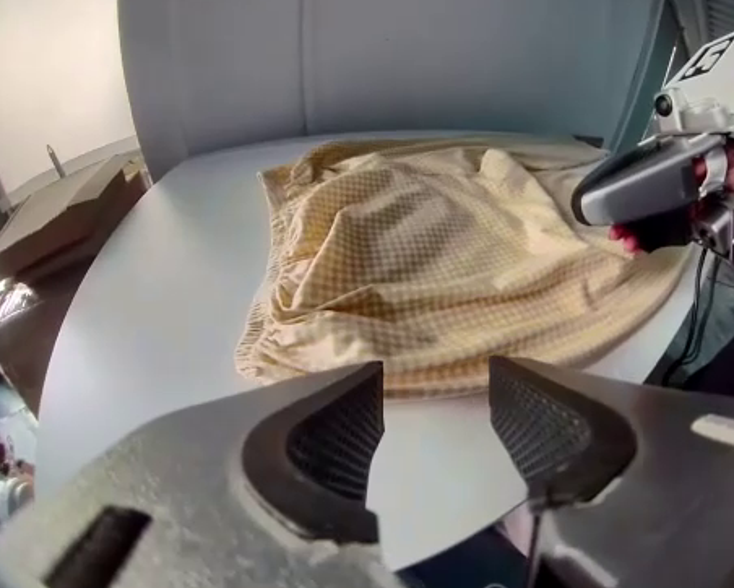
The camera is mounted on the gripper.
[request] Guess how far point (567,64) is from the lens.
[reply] Looking through the camera, point (567,64) is about 45.3 cm away.
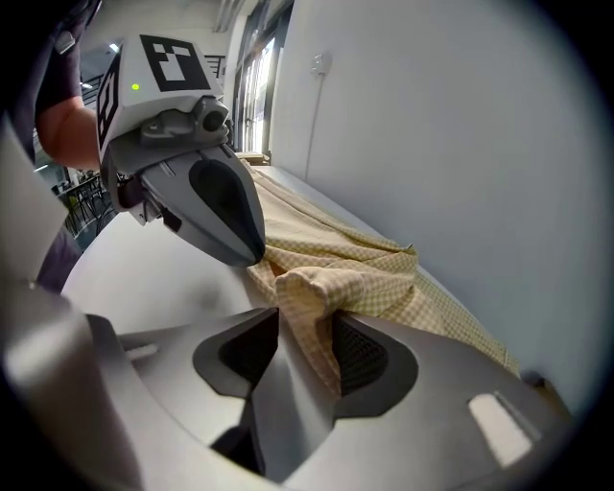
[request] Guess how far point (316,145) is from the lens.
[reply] Looking through the camera, point (316,145) is about 51.5 cm away.
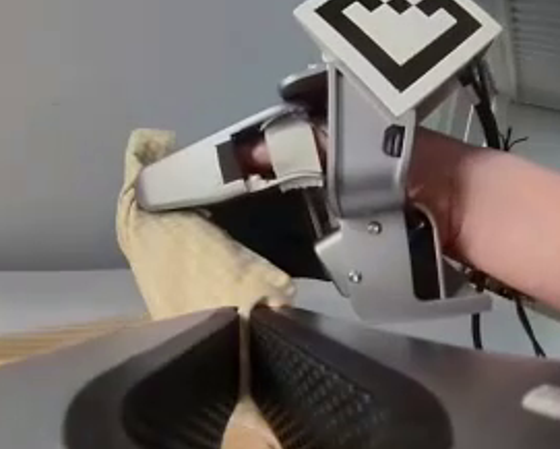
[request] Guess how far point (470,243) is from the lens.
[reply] Looking through the camera, point (470,243) is about 14.2 cm away.
